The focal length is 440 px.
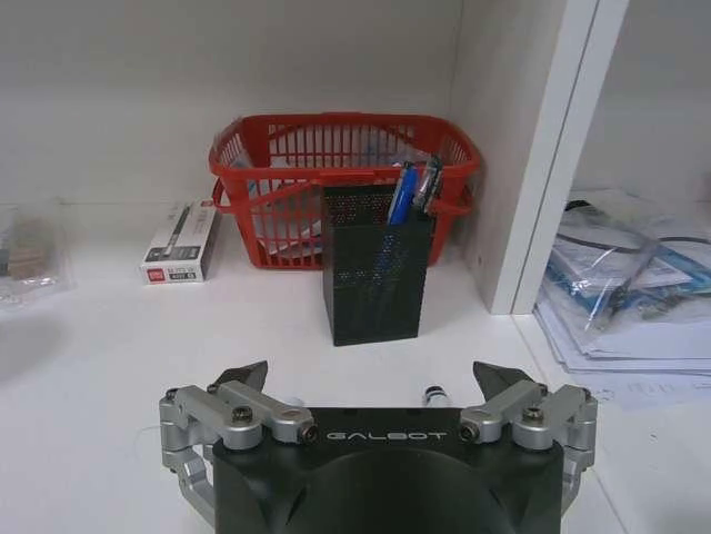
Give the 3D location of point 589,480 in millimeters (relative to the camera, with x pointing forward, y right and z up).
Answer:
(259, 144, -126)

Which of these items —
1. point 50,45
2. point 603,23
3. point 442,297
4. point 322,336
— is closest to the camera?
point 603,23

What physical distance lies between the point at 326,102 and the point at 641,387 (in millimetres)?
421

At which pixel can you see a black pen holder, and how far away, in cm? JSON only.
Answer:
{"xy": [374, 279], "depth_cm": 32.7}

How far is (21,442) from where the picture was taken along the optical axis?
0.281m

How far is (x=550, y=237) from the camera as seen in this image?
0.348 m

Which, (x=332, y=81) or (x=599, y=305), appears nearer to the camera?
(x=599, y=305)

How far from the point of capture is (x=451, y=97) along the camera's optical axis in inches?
19.89

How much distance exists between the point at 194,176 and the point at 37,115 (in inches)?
7.29

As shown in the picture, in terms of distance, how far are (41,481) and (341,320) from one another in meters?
0.216

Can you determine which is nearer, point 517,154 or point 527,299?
point 517,154

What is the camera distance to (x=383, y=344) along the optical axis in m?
0.359

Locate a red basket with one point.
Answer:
(334, 167)

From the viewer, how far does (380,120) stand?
1.680 ft

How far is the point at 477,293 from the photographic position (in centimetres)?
41.8

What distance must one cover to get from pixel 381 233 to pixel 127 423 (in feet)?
0.713

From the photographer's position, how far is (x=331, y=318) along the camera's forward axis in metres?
0.356

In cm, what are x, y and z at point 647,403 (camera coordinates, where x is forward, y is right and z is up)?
(31.0, 21.4, -9.5)

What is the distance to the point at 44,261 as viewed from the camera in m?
0.436
